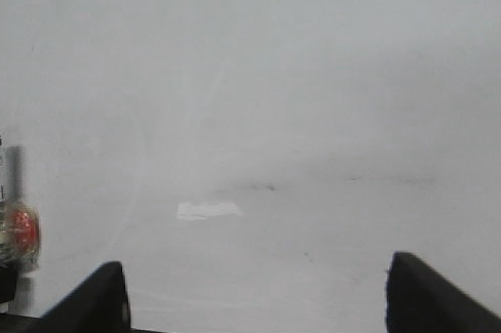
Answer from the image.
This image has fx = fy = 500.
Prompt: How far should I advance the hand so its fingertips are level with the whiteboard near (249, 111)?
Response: Approx. 180 millimeters.

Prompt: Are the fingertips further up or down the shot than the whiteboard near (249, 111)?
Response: Down.

